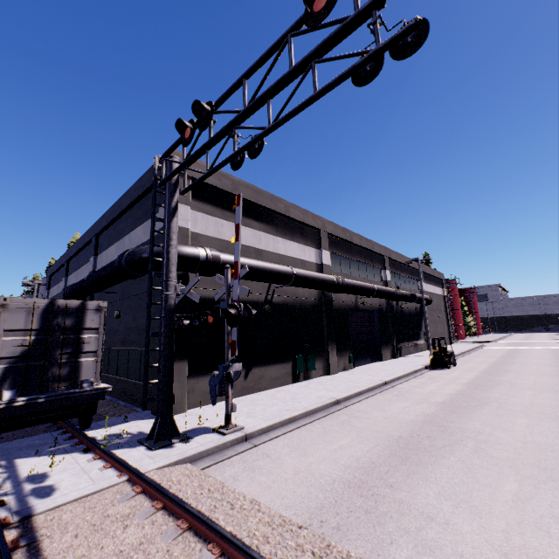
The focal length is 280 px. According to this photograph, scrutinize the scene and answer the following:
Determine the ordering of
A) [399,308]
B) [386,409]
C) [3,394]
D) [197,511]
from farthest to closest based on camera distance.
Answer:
[399,308]
[386,409]
[3,394]
[197,511]

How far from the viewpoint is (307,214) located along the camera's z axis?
18859 millimetres

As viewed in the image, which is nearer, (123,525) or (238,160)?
(123,525)

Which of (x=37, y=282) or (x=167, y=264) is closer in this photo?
(x=167, y=264)

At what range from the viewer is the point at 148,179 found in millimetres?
13391

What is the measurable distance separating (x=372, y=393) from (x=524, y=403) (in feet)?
19.1

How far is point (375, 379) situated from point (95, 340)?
45.9ft

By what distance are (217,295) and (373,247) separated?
65.0 ft

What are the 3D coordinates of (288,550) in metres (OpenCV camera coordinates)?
(0.13, 3.85, 3.96)

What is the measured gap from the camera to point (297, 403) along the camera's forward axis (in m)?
11.4

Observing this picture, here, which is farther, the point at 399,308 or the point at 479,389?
the point at 399,308

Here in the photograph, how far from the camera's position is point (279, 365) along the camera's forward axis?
1518 centimetres

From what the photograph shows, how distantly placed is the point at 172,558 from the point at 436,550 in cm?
375

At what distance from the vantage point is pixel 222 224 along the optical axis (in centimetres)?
1380

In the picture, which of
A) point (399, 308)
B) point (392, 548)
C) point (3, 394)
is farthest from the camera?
point (399, 308)

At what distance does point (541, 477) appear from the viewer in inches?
229

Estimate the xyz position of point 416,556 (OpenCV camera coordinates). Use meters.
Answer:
(1.93, 3.91, 3.94)

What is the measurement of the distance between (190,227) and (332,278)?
9.34 m

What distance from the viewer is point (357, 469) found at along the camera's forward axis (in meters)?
6.45

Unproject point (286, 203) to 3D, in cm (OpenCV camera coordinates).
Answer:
(46, -471, 1742)

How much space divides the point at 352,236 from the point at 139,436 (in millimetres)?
19910

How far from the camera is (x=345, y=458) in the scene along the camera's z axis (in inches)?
275

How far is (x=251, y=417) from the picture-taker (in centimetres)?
987
